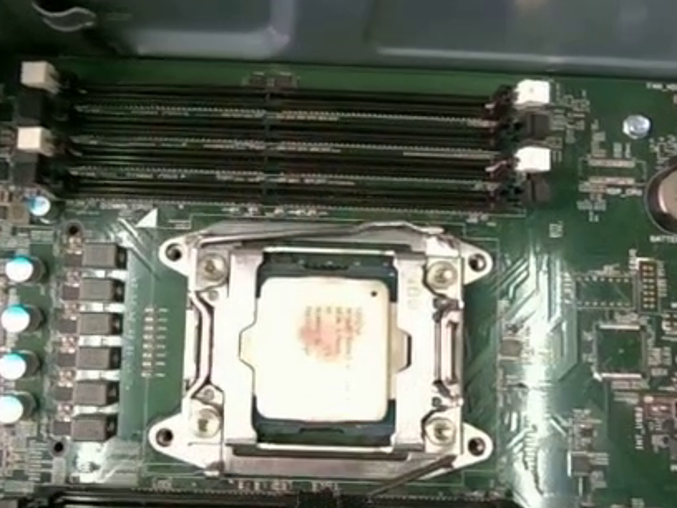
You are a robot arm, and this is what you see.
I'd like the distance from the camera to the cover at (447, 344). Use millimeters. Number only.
199
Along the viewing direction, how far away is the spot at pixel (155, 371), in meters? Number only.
0.196
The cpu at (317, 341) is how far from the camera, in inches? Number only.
7.6
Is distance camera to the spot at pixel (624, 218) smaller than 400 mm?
Yes.
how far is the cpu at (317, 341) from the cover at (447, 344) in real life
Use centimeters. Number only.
3.9
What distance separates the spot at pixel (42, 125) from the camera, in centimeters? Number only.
19.0
